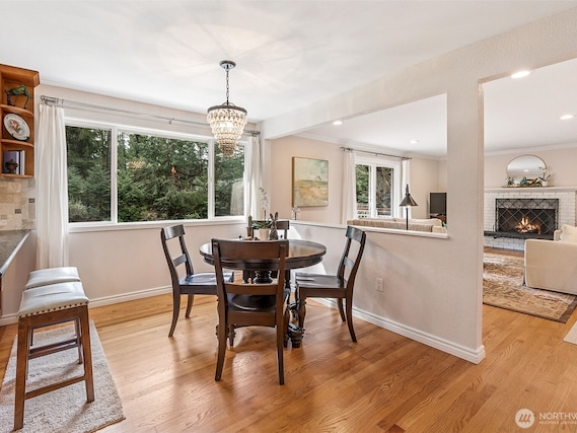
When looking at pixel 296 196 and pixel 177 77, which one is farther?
pixel 296 196

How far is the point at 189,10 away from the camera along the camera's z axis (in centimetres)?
192

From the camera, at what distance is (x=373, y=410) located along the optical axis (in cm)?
180

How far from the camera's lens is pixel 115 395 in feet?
6.20

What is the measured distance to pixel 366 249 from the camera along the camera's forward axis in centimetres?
312

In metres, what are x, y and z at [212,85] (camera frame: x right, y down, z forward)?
(-0.79, -1.35, 3.17)

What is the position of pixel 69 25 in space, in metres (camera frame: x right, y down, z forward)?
(-1.51, -1.31, 2.09)

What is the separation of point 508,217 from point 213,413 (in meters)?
8.11

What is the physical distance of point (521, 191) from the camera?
277 inches

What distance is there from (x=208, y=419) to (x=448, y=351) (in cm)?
189

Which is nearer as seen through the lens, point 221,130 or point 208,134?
point 221,130

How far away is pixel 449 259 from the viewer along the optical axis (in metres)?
2.45

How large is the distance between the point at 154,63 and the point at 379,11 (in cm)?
187

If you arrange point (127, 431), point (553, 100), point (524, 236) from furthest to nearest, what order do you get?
point (524, 236) → point (553, 100) → point (127, 431)

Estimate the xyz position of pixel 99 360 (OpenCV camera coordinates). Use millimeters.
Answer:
(-1418, 1081, 2288)

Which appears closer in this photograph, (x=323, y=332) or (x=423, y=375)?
(x=423, y=375)

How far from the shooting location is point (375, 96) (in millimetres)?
3024

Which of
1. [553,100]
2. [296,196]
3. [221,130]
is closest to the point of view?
[221,130]

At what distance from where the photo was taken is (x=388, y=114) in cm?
433

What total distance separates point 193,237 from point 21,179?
1.89m

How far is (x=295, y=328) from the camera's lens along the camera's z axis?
2.63 meters

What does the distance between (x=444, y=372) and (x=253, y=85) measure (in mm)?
3032

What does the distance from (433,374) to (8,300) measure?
12.7 ft
